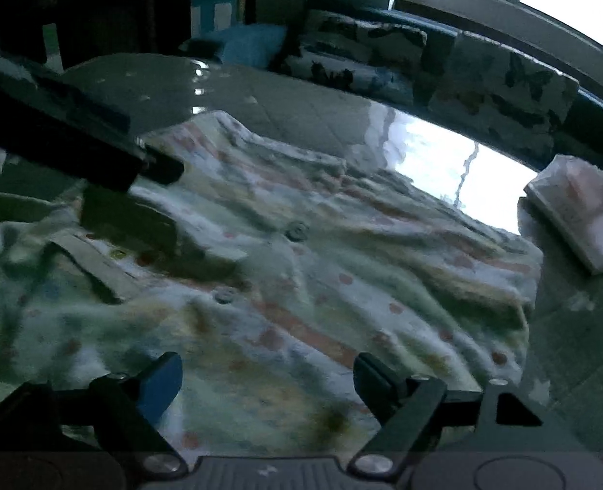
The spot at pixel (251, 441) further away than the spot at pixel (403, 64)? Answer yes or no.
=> no
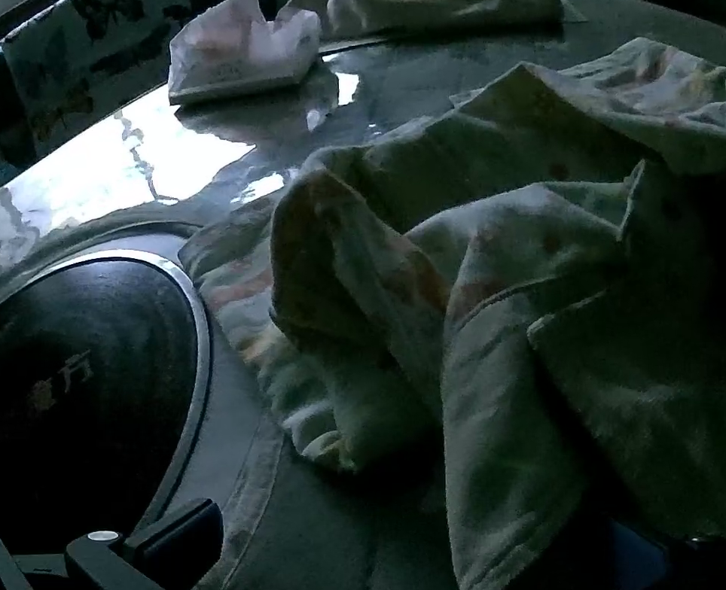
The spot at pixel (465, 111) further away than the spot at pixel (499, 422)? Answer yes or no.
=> yes
